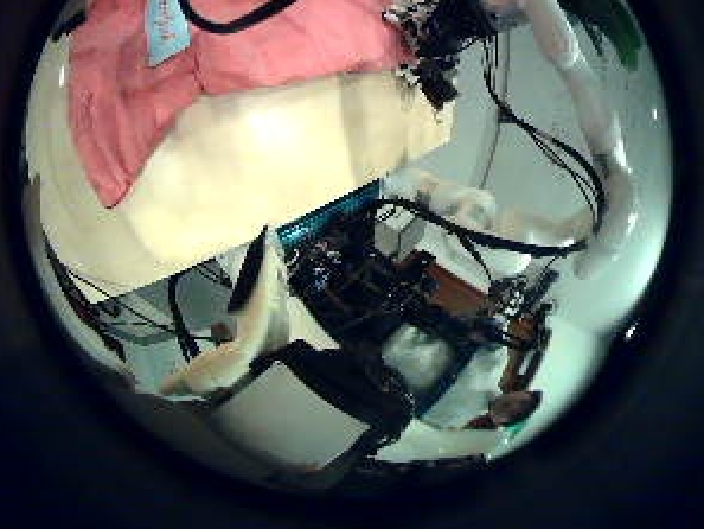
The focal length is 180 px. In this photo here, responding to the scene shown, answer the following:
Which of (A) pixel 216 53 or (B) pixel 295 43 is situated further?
(B) pixel 295 43

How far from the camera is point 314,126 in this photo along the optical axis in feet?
0.712

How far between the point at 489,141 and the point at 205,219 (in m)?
1.324

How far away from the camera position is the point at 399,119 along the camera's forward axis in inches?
12.57

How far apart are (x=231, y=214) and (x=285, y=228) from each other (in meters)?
0.149

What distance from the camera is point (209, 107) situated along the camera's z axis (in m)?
0.116

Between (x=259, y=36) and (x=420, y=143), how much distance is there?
52.1 cm

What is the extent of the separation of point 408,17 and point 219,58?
341 mm

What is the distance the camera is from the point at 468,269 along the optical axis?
1576mm

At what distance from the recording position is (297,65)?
0.342 ft

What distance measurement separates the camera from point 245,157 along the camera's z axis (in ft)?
0.629

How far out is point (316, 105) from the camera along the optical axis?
191 millimetres

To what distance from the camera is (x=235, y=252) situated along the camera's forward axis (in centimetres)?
30.0

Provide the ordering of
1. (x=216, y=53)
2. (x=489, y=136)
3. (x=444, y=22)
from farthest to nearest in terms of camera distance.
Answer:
(x=489, y=136) > (x=444, y=22) > (x=216, y=53)

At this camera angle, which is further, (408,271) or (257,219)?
(408,271)

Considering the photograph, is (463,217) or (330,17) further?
(463,217)

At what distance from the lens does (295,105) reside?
0.174 meters

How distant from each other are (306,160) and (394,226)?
1.100 metres

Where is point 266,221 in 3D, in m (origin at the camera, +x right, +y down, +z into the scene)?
(-0.148, -0.063, 0.294)

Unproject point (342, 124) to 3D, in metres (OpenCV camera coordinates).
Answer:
(-0.016, -0.235, 0.243)

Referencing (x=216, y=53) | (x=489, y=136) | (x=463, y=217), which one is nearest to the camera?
(x=216, y=53)

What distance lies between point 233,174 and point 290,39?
0.638 ft

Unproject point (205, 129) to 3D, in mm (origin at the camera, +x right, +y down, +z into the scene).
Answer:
(-185, -135, 132)
